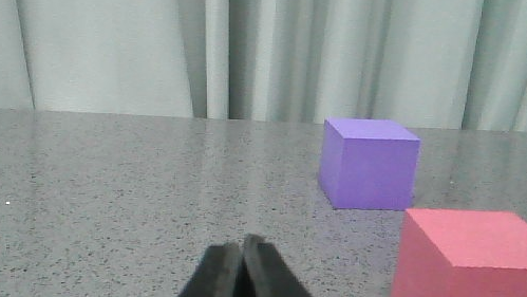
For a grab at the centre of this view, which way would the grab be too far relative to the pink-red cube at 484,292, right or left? Left
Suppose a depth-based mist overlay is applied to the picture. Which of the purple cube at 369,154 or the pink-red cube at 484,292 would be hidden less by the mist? The pink-red cube
